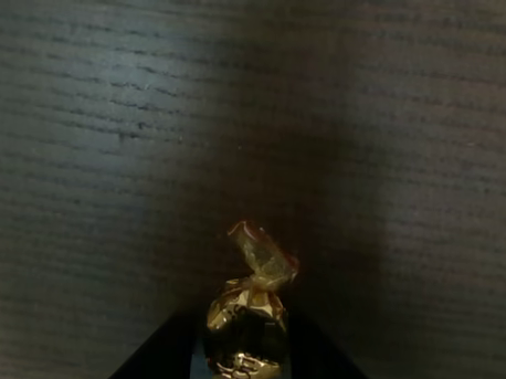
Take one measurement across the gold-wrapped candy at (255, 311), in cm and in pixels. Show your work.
True size: about 1.7 cm
Edges: (210, 306), (285, 315)
Apparent size = sqrt((285 - 210)^2 + (315 - 306)^2) = 76 px
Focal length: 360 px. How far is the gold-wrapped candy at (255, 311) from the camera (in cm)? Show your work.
Depth = focal length * true size / apparent size = 360 * 1.7 / 76 = 8.1 cm
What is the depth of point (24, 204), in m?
0.089
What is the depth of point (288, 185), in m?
0.085
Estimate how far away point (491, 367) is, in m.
0.096
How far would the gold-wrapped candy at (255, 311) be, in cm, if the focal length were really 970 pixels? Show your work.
Depth = focal length * true size / apparent size = 970 * 1.7 / 76 = 21.7 cm
